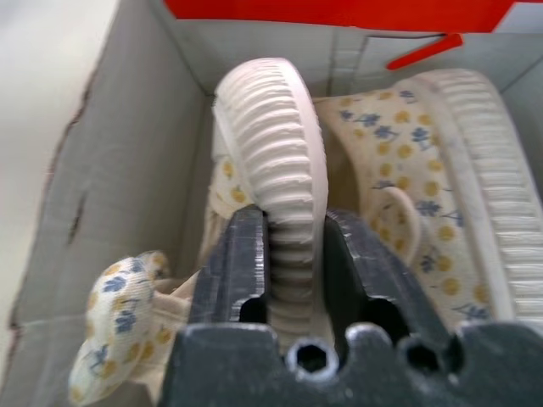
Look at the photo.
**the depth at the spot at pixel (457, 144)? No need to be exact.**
0.11 metres

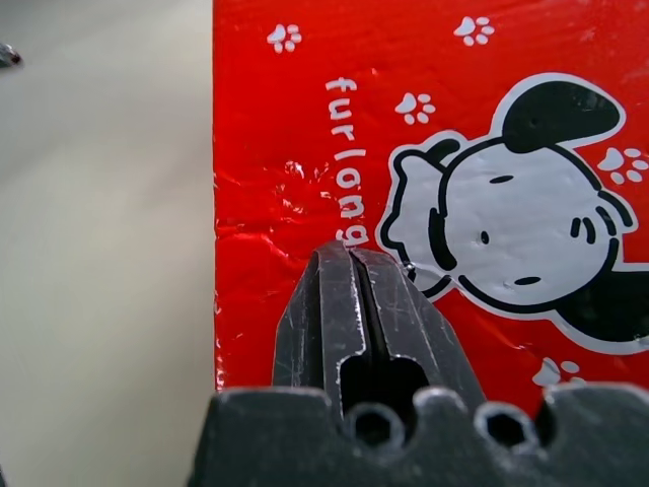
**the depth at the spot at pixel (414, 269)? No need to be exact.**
0.11 metres

